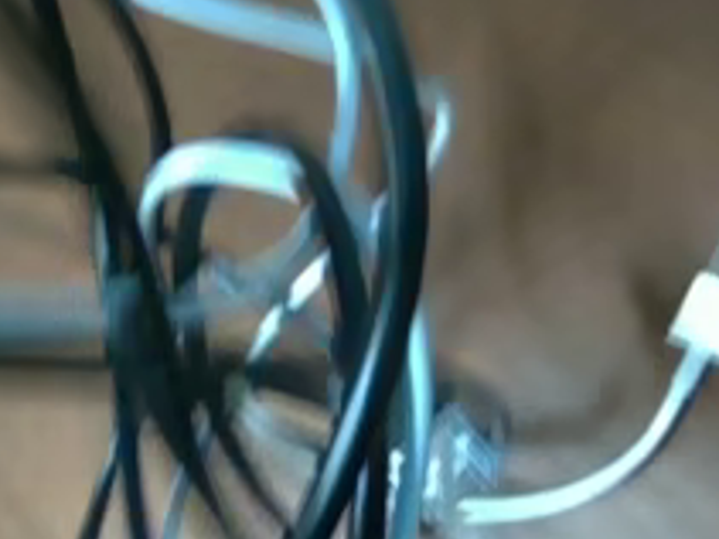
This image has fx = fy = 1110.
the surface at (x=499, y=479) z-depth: 23.5 centimetres
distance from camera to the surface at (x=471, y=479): 23.8 centimetres
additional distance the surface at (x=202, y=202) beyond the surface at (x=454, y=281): 3.8 centimetres
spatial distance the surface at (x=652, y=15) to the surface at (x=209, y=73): 11.4 centimetres
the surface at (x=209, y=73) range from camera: 29.5 centimetres
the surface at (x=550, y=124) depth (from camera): 24.7 centimetres
